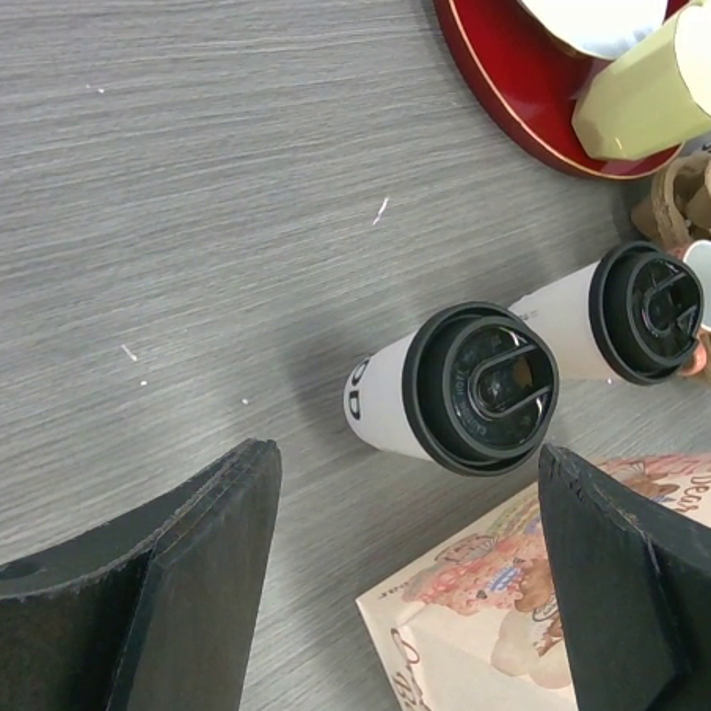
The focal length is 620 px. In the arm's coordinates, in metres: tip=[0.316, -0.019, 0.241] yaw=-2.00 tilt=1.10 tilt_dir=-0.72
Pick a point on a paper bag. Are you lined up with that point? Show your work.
Paper bag: pixel (466, 623)
Going straight down, the gripper lands at: (210, 463)
Offset right in the picture ≈ 0.106 m
Offset up in the picture ≈ -0.079 m
Picture right, in the arm's axes = (cos(yaw), sin(yaw)) = (cos(-2.00), sin(-2.00)) = (-0.416, -0.909)
Picture up, in the arm's axes = (-sin(yaw), cos(yaw)) = (0.909, -0.416)
Move = offset right * picture right + offset up * picture up = 0.106 * (-0.416, -0.909) + (-0.079) * (0.909, -0.416) = (-0.116, -0.063) m
Goal = tip + move = (0.316, -0.019) + (-0.116, -0.063) = (0.200, -0.082) m
Length of the move = sqrt((-0.116)^2 + (-0.063)^2) = 0.132 m
Lined up (within 0.02 m)? 0.132 >= 0.02, so no
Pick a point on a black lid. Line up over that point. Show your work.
Black lid: pixel (644, 291)
Going straight down, the gripper lands at: (210, 463)
Offset right in the picture ≈ 0.221 m
Offset up in the picture ≈ 0.102 m
Picture right, in the arm's axes = (cos(yaw), sin(yaw)) = (cos(-2.00), sin(-2.00)) = (-0.416, -0.909)
Picture up, in the arm's axes = (-sin(yaw), cos(yaw)) = (0.909, -0.416)
Move = offset right * picture right + offset up * picture up = 0.221 * (-0.416, -0.909) + 0.102 * (0.909, -0.416) = (0.001, -0.243) m
Goal = tip + move = (0.316, -0.019) + (0.001, -0.243) = (0.317, -0.262) m
Length of the move = sqrt(0.001^2 + (-0.243)^2) = 0.243 m
Lined up before moving (within 0.02 m)? 0.243 >= 0.02, so no
